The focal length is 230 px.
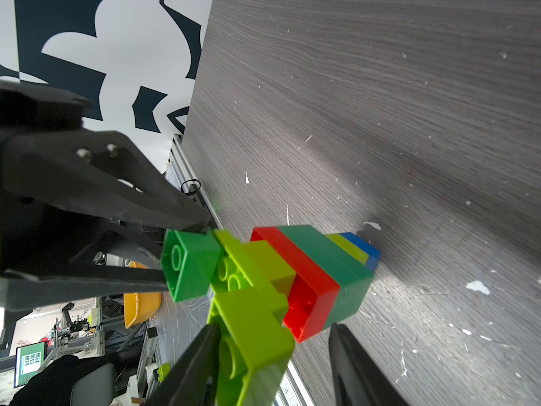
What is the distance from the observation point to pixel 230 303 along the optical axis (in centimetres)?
9.0

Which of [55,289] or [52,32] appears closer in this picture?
[55,289]

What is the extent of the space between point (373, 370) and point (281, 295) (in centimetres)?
4.4

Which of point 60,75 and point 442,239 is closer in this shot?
point 442,239

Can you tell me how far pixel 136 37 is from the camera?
1.685ft

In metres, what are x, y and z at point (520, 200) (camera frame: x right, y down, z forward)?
(0.142, -0.001, 0.123)

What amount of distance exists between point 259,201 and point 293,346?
250mm

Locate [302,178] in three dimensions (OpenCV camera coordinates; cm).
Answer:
(3.7, -2.5, 25.9)

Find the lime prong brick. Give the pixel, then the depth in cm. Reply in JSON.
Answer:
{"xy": [251, 338], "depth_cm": 7.9}

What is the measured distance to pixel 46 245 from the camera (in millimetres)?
123

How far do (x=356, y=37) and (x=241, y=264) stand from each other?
0.719 ft

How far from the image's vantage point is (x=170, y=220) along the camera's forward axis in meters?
0.117

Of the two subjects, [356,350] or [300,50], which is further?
[300,50]

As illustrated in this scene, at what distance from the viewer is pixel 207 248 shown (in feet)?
0.394

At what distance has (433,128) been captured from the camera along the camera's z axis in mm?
158

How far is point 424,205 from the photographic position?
160 millimetres

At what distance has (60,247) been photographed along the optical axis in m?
0.125

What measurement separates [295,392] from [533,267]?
0.246 metres
